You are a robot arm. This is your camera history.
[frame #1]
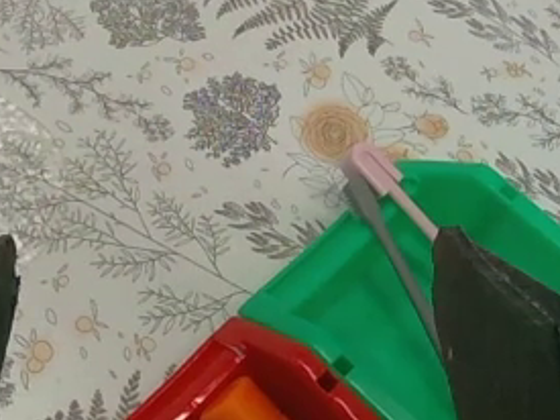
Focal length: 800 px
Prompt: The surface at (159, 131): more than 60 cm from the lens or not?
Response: Nope.

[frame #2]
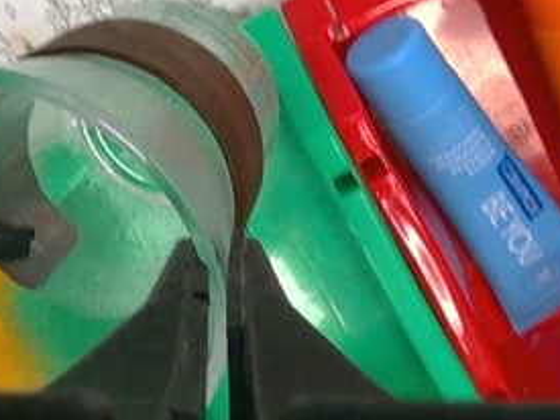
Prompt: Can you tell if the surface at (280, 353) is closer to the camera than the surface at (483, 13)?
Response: Yep.

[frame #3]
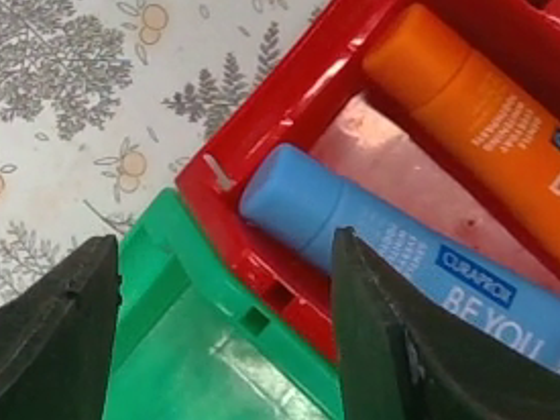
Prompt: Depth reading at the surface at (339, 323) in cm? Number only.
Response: 14.3

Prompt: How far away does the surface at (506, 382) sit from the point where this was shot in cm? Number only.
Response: 8.5

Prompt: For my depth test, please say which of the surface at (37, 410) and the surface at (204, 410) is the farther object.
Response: surface at (204, 410)

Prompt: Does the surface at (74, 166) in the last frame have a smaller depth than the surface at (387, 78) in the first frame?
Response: Yep.

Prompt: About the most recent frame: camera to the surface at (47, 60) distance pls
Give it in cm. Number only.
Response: 32.3

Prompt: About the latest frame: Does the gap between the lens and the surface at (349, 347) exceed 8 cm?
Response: Yep.

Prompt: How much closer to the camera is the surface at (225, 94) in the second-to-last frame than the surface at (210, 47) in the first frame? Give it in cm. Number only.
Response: 30.4

